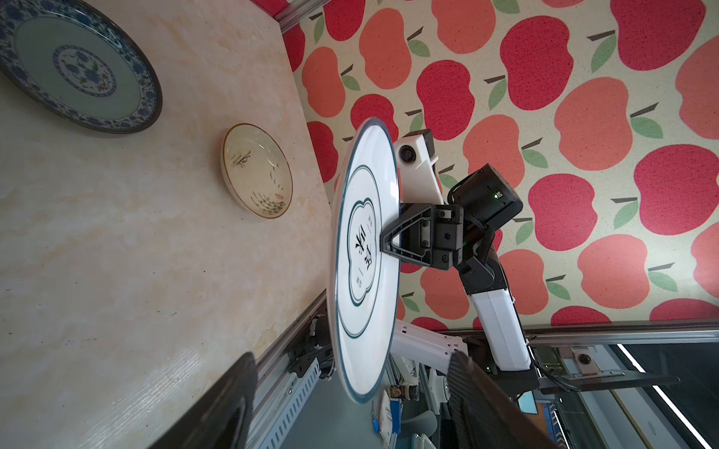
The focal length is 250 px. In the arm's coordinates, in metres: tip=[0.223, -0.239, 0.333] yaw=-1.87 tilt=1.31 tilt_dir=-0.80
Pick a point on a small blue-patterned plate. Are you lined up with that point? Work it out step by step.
Small blue-patterned plate: pixel (73, 61)
Going straight down, the gripper lands at: (34, 379)
Gap right in the image ≈ -0.109 m (as if seen from straight overhead; perspective puts the point's pixel right of the landing spot)
Gap up in the image ≈ 0.294 m
Image right, in the arm's axes = (cos(yaw), sin(yaw)) = (cos(-1.87), sin(-1.87)) = (-0.295, -0.956)
Image up, in the arm's axes = (-sin(yaw), cos(yaw)) = (0.956, -0.295)
Move = gap right × image right + gap up × image up = -0.109 × (-0.295, -0.956) + 0.294 × (0.956, -0.295) = (0.313, 0.017) m
Goal = tip + move = (0.223, -0.239) + (0.313, 0.017) = (0.536, -0.222) m
Length of the move = √(0.313² + 0.017²) = 0.313 m
Lined up (within 0.02 m)? 0.313 ≥ 0.02, so no
